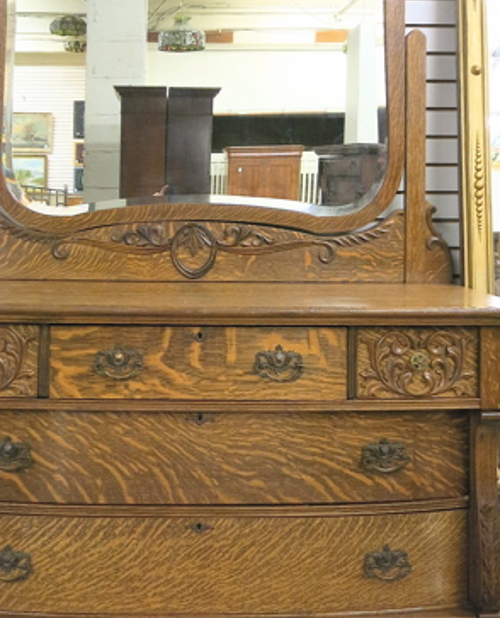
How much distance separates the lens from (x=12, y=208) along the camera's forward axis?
110 inches

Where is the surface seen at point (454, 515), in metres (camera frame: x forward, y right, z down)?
(2.28, 0.50, 0.50)

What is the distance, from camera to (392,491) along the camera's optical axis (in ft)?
7.41

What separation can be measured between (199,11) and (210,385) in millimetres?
1239

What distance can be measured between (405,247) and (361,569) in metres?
1.07

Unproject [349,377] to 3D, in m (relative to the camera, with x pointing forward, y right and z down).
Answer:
(2.21, 0.24, 0.16)

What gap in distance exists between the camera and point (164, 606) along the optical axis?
7.16ft

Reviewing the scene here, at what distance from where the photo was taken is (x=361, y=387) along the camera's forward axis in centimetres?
221

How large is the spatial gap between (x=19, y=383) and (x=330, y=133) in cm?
127

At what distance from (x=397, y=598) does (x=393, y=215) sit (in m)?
1.19

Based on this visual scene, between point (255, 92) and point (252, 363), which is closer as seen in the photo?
point (252, 363)

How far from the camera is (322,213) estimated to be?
2850mm

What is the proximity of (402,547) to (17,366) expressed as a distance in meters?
1.02

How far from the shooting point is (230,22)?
277 centimetres

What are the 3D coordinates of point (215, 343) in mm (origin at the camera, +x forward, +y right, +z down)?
(2175, -83, 80)

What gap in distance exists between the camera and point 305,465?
2.23 metres

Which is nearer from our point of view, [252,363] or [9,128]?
[252,363]

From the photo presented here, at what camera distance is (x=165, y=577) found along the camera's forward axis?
2187 millimetres

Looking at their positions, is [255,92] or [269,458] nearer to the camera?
[269,458]

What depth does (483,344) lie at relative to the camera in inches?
88.3

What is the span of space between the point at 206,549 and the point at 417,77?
5.22 ft
